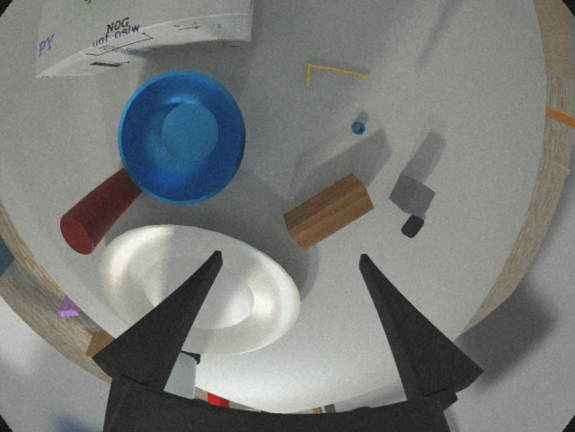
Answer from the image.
<question>How far away does the cube at (411, 195) sit from the point where this was shot, in inches? Number only.</question>
<answer>6.6</answer>
<question>Which lies at the greater depth: the cylinder at (98, 211) or the plate at (233, 302)?</question>
<answer>plate</answer>
<question>Distance of the hex key at (329, 68) relative to the cylinder at (98, 211), in inches? Number only.</question>
<answer>7.1</answer>
<question>What's the depth to the block at (328, 211), in inches? Number only.</question>
<answer>6.5</answer>
<question>How far from the camera would you say point (238, 366) is, in inches? Number only.</question>
<answer>14.1</answer>
<question>The hex key at (329, 68) and the nut at (361, 128): how much farther off is the second one, in inches? Number only.</question>
<answer>1.1</answer>
